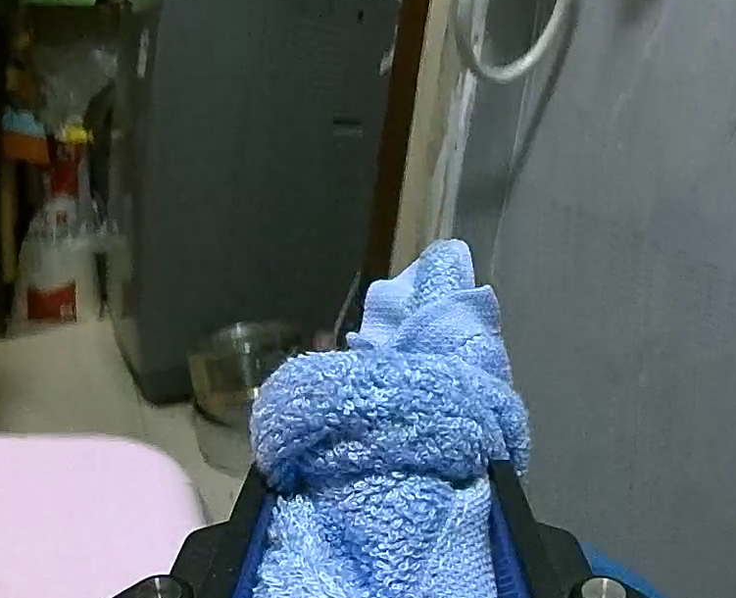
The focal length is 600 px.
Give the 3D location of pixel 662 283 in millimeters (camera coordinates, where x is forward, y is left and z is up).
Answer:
(650, -346, 20)

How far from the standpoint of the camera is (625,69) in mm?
676

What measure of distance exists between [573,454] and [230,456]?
596 mm

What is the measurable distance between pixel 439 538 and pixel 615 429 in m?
0.700

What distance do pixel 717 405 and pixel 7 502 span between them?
653mm

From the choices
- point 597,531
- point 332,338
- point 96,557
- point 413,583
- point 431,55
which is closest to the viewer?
point 413,583

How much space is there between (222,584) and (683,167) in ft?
2.251

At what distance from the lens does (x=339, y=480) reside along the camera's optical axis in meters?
0.103

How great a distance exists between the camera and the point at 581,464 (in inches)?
30.19

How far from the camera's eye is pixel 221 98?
3.406ft

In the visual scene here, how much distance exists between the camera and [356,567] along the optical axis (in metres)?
0.094

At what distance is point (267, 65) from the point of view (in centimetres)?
105.9

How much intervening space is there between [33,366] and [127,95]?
2.198 feet

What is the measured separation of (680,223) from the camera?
0.622 meters

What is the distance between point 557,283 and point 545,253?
49 millimetres

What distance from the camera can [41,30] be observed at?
1.474m

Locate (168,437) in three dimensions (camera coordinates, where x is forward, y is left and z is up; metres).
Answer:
(1.123, 0.397, -0.272)

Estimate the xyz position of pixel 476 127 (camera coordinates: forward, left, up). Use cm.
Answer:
(84.8, -15.9, 25.2)

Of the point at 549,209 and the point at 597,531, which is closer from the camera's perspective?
the point at 597,531

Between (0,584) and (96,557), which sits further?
(96,557)

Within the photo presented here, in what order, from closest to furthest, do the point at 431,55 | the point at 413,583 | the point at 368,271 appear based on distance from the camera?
the point at 413,583 < the point at 431,55 < the point at 368,271

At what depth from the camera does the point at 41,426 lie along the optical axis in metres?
1.074

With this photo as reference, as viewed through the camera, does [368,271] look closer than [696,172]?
No
